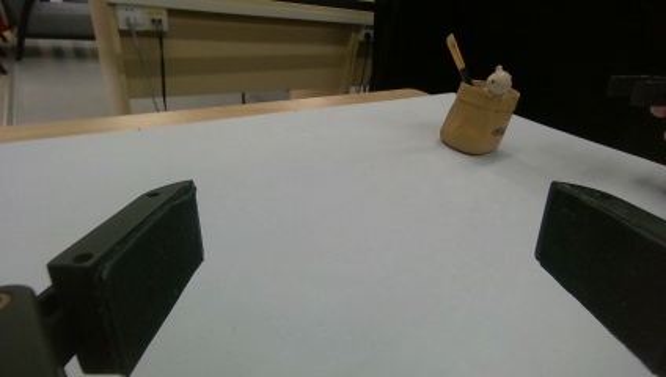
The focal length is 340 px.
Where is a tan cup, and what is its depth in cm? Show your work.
Location: (475, 124)
Edge pixels: (463, 151), (488, 95)
Apparent size = √((488 - 463)² + (151 - 95)²) = 61 px
Real size ≈ 7.1 cm
Distance from the camera = focal length × real size / apparent size = 340 × 7.1 / 61 = 39.6 cm
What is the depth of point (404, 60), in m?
1.548
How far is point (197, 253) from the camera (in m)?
0.089
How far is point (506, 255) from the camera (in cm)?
26.2
